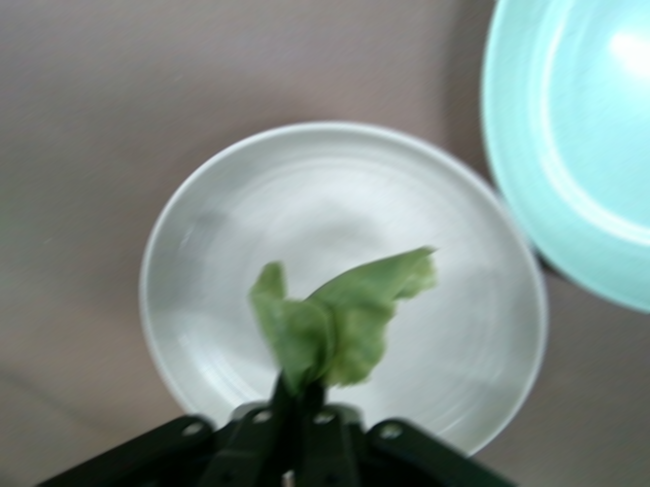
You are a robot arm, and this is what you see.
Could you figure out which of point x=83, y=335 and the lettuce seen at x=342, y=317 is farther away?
Looking at point x=83, y=335 and the lettuce seen at x=342, y=317, the one further back is point x=83, y=335.
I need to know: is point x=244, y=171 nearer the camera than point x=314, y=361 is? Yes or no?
no
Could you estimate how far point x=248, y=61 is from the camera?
Point x=248, y=61 has a depth from the camera of 18.3 cm.
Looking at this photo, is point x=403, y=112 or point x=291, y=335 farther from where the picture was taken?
Out of point x=403, y=112 and point x=291, y=335, the one further from the camera is point x=403, y=112.
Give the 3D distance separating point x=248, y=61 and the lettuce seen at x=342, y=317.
The lettuce seen at x=342, y=317 lies at a distance from point x=248, y=61 of about 12.6 cm.
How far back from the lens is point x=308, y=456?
From where the picture was taken, point x=308, y=456 is about 9.2 cm away.
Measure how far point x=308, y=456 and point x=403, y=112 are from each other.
Taking depth into account, point x=308, y=456 and point x=403, y=112 are 14.4 cm apart.
